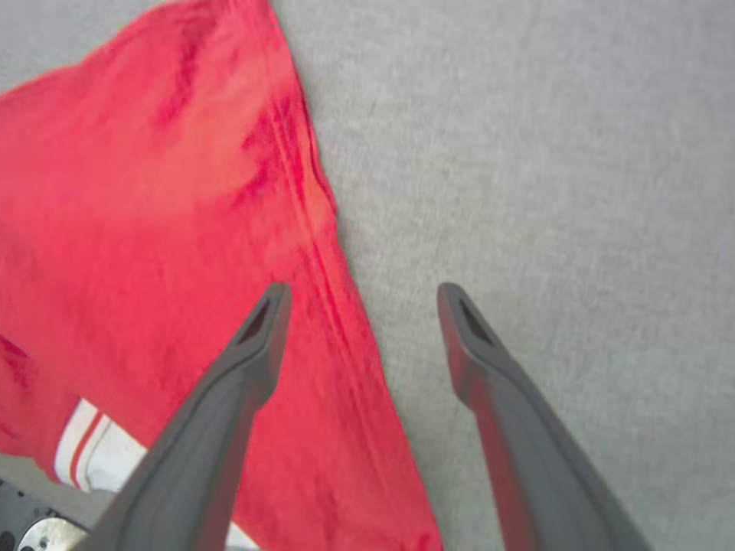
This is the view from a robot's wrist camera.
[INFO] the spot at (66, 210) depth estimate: 19.6 centimetres
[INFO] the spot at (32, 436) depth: 18.0 centimetres
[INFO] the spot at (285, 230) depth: 18.0 centimetres
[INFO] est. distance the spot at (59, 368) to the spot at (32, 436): 4.1 centimetres
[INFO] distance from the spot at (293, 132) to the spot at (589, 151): 14.6 centimetres
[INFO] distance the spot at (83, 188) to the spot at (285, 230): 12.1 centimetres
